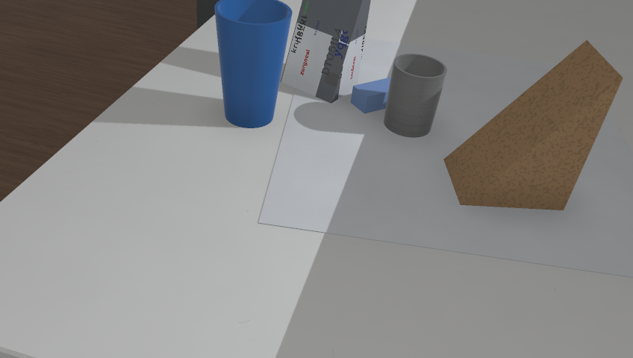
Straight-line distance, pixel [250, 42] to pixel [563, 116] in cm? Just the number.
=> 27
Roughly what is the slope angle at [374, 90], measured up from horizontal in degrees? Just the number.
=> 1
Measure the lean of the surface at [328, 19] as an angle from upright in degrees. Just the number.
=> 18
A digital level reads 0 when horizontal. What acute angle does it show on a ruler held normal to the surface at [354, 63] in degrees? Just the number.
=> 0
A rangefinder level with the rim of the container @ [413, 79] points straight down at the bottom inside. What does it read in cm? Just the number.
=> 7
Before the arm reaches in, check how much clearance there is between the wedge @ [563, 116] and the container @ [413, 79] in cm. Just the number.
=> 4
